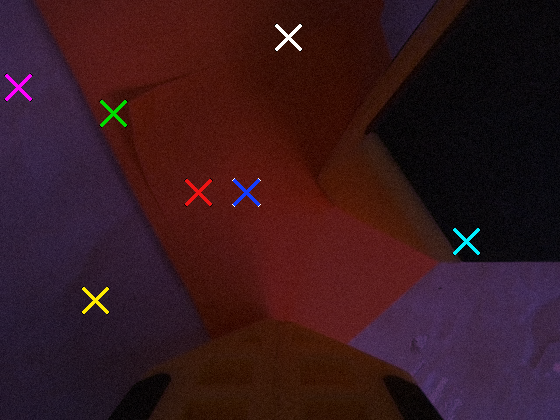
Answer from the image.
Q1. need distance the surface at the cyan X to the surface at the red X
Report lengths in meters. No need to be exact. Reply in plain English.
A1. I'd say 0.06 m.

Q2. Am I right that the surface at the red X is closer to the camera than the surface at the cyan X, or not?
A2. no

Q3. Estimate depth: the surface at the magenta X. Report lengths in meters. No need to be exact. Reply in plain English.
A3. I'd say 0.07 m.

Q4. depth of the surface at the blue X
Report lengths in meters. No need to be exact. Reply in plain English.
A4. Somewhere near 0.09 m.

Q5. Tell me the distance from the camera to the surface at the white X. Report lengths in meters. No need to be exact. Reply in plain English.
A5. It's roughly 0.10 m from the lens.

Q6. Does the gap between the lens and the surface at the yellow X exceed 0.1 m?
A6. no

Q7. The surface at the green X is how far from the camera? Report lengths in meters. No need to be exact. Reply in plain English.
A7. 0.08 m from the camera.

